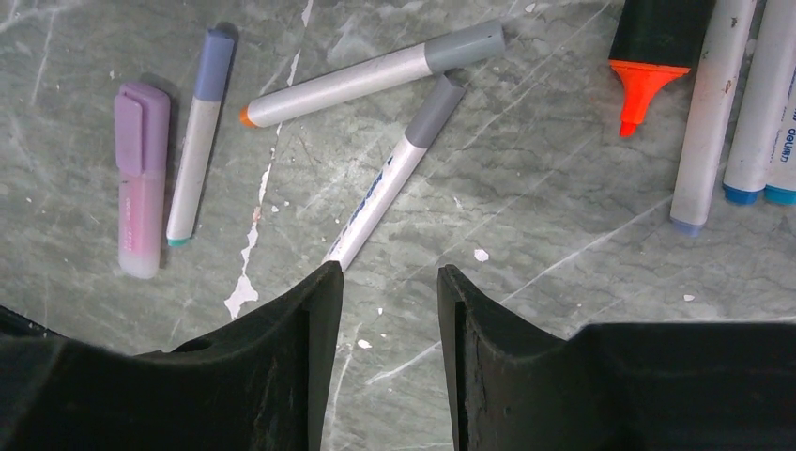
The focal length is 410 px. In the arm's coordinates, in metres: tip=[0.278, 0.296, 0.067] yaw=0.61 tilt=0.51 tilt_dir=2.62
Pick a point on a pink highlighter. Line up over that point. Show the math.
Pink highlighter: pixel (142, 102)
Where the gripper would land: (422, 215)
Offset right in the image ≈ -0.133 m
Offset up in the image ≈ 0.054 m
Image right, in the arm's axes = (cos(yaw), sin(yaw)) = (cos(0.61), sin(0.61)) = (0.820, 0.573)
Image up, in the arm's axes = (-sin(yaw), cos(yaw)) = (-0.573, 0.820)
Move = offset right × image right + offset up × image up = -0.133 × (0.820, 0.573) + 0.054 × (-0.573, 0.820) = (-0.140, -0.032) m
New position = tip + move = (0.278, 0.296) + (-0.140, -0.032) = (0.138, 0.264) m
Distance to move = √((-0.140)² + (-0.032)²) = 0.144 m
Lined up before the move (within 0.02 m)? 0.144 ≥ 0.02, so no
